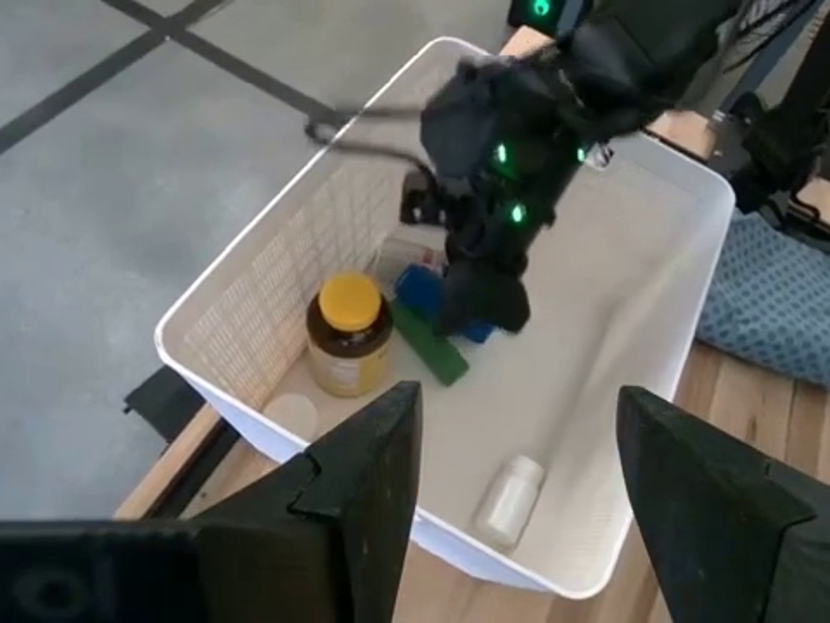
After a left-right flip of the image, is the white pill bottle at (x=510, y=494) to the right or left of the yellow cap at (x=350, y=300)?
left
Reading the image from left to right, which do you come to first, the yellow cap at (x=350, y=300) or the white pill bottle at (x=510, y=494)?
the yellow cap
